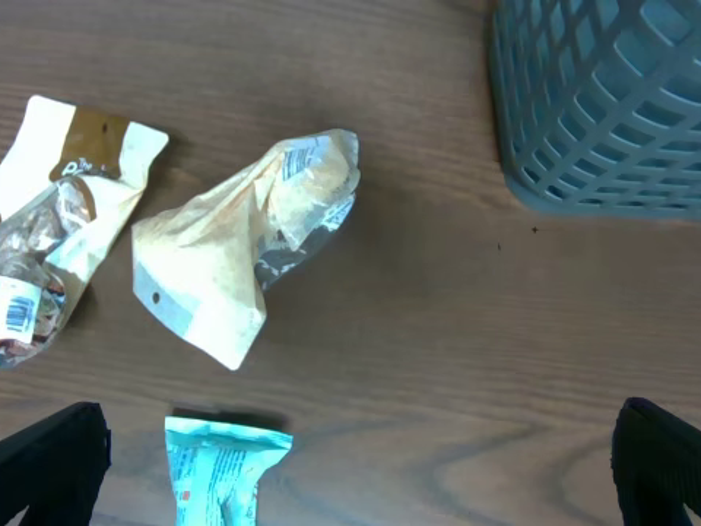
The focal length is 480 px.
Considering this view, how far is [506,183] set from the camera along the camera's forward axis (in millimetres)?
427

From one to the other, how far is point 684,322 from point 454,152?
0.788 ft

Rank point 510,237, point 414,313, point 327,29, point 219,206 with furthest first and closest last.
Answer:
point 327,29 → point 510,237 → point 414,313 → point 219,206

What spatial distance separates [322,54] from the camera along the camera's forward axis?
0.447m

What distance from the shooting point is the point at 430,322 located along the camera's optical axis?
1.237 feet

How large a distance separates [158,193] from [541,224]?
326 millimetres

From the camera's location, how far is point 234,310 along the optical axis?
0.304 m

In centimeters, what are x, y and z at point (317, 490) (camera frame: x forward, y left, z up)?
(32.8, 2.3, -15.8)

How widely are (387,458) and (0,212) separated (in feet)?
1.135

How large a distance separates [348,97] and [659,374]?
35.2 centimetres

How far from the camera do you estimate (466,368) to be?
1.211 ft

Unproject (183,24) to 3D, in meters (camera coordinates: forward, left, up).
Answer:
(0.439, 0.158, 0.225)

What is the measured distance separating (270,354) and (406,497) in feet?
0.459

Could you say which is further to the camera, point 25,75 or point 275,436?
point 25,75

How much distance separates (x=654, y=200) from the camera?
373 millimetres

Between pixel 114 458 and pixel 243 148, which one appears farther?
pixel 243 148

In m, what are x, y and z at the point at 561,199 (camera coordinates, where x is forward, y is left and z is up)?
(0.382, -0.167, 0.050)

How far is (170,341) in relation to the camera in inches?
13.64

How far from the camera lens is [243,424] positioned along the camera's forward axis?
0.335 meters

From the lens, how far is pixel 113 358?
0.337 meters

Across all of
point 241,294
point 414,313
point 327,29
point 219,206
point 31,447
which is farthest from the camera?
point 327,29

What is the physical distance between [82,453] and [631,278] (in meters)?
0.437
